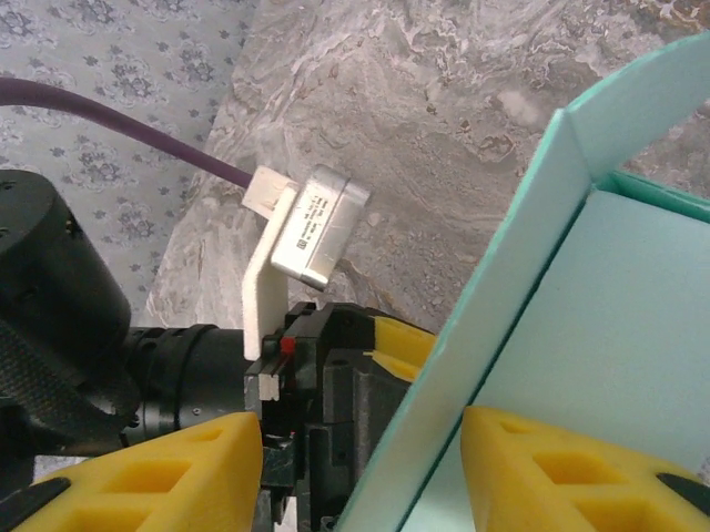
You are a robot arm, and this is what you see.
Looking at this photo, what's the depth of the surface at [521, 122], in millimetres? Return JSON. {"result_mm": 238}
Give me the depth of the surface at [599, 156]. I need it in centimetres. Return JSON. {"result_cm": 8.8}
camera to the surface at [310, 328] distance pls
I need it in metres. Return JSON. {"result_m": 0.172}
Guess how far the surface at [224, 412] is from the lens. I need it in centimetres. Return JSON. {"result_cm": 16.2}
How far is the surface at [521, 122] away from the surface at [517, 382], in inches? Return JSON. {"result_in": 7.3}
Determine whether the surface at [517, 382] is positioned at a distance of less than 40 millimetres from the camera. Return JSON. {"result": false}
